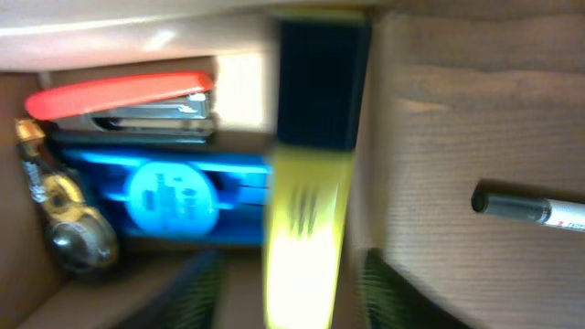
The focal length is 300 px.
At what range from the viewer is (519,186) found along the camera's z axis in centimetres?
18.1

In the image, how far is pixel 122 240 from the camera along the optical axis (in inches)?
7.30

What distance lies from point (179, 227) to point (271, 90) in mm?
96

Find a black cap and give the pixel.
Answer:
[322,87]

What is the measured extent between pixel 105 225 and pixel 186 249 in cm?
5.7

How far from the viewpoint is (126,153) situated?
0.171 m

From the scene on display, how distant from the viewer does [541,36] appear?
6.11 inches

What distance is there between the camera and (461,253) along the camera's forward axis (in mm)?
199

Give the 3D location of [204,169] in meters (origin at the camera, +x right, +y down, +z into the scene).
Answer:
(-0.049, 0.004, 0.170)

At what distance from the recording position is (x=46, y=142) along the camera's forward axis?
17.1 cm

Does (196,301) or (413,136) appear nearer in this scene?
(196,301)

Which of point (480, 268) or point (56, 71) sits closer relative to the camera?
point (56, 71)

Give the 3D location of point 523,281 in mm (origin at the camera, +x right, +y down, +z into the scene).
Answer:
(161, 81, 202)

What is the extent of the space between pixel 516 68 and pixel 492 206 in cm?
7.9

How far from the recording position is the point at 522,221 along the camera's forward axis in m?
0.189

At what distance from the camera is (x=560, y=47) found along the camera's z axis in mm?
156

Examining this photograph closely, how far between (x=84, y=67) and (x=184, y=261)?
13.9 cm

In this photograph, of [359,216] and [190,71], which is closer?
[190,71]
